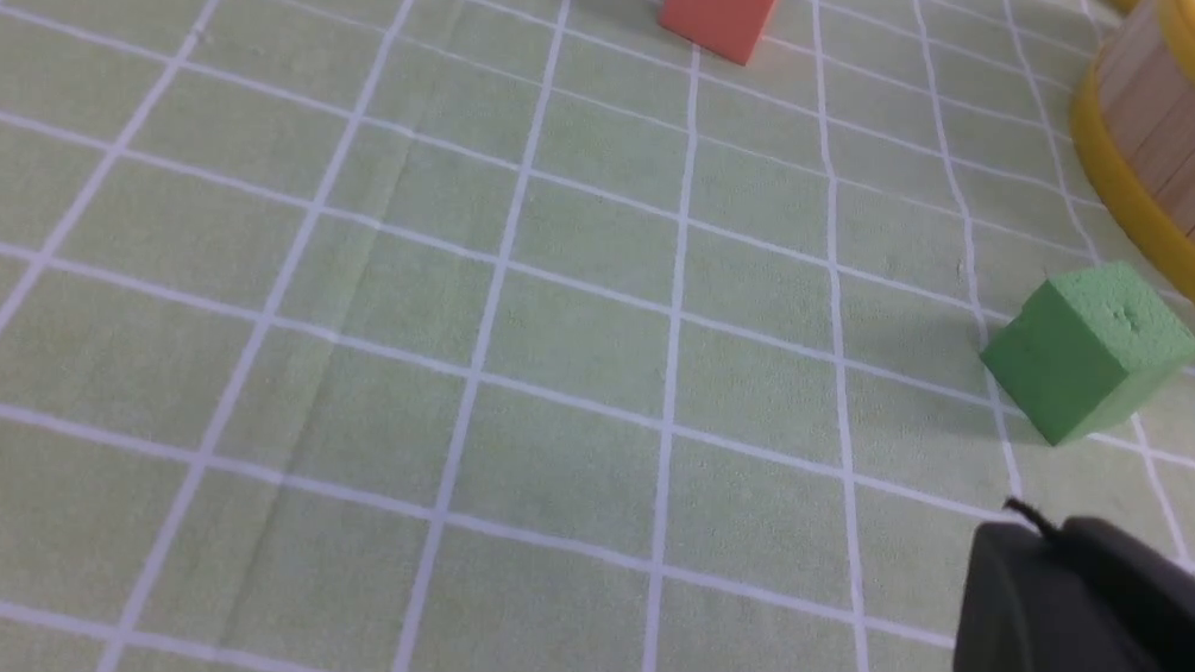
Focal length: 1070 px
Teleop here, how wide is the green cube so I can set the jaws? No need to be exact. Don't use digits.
five centimetres
